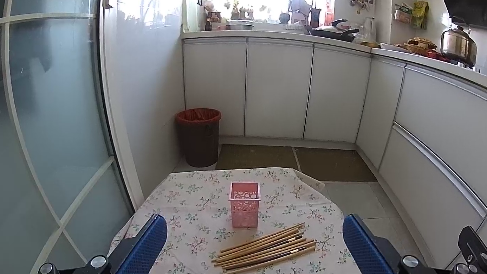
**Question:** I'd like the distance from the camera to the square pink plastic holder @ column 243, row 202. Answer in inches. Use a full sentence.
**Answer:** The z-distance from the camera to the square pink plastic holder @ column 243, row 202 is 20.2in.

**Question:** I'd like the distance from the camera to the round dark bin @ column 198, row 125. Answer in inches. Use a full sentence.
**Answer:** The z-distance from the camera to the round dark bin @ column 198, row 125 is 44.3in.

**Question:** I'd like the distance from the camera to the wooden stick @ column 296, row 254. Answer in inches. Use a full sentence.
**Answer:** The z-distance from the camera to the wooden stick @ column 296, row 254 is 18.9in.

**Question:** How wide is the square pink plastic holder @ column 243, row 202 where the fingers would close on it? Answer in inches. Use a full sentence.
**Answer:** The span of the square pink plastic holder @ column 243, row 202 from edge to edge is 2.7in.

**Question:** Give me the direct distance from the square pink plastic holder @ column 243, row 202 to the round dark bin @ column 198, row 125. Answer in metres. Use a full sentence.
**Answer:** From the square pink plastic holder @ column 243, row 202 to the round dark bin @ column 198, row 125 it is 0.725m.

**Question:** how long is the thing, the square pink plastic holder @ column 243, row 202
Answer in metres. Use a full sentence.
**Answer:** The longest measurement of the square pink plastic holder @ column 243, row 202 is around 0.121m.

